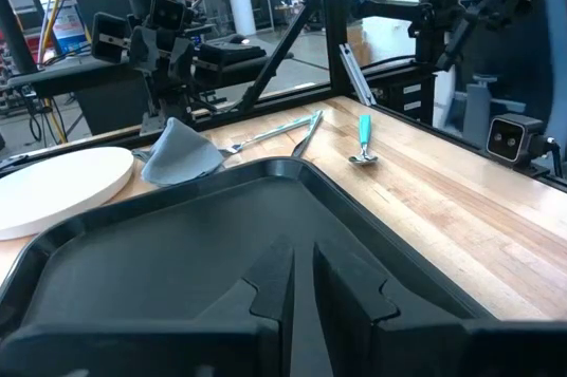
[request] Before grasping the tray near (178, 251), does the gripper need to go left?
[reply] yes
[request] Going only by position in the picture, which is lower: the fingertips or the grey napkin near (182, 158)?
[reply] the fingertips
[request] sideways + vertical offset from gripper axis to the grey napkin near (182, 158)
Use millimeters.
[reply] 142 mm to the left; 72 mm down
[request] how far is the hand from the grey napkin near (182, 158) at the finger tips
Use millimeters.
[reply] 419 mm
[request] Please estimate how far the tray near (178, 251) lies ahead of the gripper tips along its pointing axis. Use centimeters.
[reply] 21.8 cm
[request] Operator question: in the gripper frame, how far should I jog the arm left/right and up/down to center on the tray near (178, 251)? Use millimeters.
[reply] 109 mm to the left; 128 mm down
